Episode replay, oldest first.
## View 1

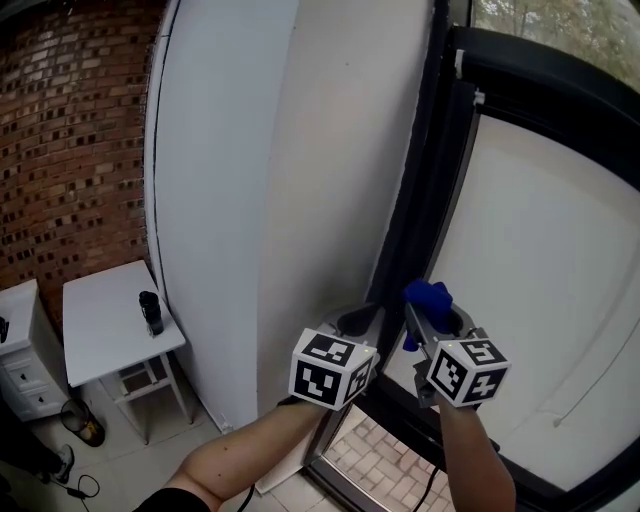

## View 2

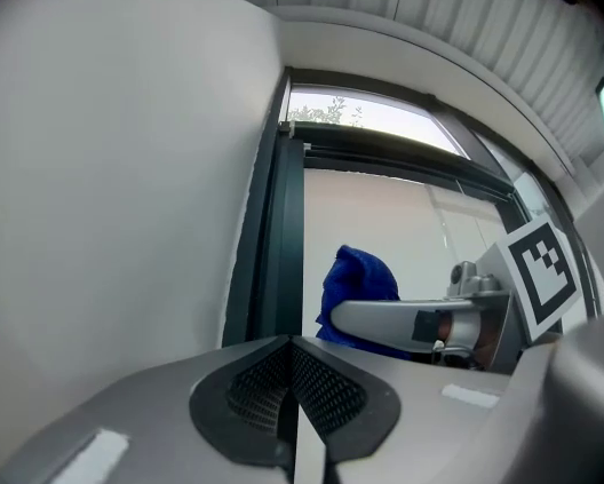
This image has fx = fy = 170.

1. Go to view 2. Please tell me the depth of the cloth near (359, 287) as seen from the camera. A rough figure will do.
13 cm
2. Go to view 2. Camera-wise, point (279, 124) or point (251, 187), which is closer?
point (251, 187)
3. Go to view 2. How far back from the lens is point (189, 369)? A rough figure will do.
6 cm
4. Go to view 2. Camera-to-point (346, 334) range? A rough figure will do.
12 cm
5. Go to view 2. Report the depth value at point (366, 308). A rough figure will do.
11 cm
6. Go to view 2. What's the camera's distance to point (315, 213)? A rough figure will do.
38 cm
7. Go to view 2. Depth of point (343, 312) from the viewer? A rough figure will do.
12 cm
